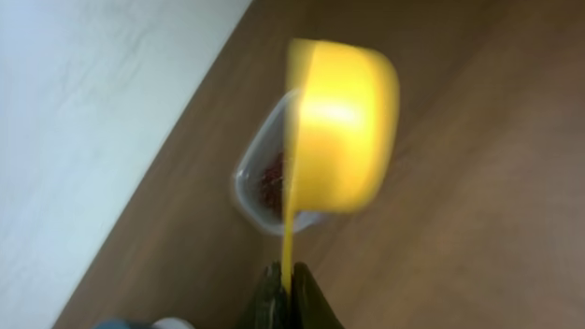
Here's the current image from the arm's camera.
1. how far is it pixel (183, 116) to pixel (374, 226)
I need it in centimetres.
Close to 42.6 centimetres.
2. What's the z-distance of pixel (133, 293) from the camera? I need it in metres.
Around 0.519 metres.
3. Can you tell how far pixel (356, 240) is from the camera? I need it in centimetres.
Pixel (356, 240) sits about 33.3 centimetres away.
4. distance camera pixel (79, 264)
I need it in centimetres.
About 61.4 centimetres.
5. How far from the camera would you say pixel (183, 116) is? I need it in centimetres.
That's 58.5 centimetres.
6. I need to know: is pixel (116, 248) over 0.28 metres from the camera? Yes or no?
yes
